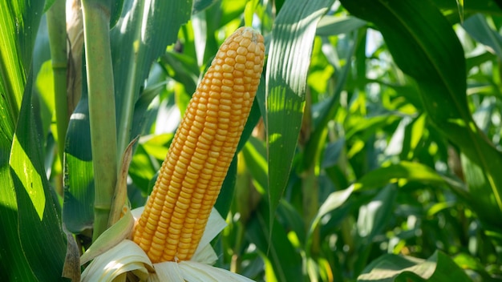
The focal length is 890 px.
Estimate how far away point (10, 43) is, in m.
0.668
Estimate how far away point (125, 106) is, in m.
0.767
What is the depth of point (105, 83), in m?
0.692
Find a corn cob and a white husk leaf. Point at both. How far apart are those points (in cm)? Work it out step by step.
Corn cob: at (202, 151), depth ≈ 63.7 cm
White husk leaf: at (110, 238), depth ≈ 65.1 cm
Difference in the image plane ≈ 9.4 cm
Depth difference = 65.1 - 63.7 = 1.4 cm
Distance = √(difference in the image plane² + depth difference²) = √(9.4² + 1.4²) = 9.5 cm
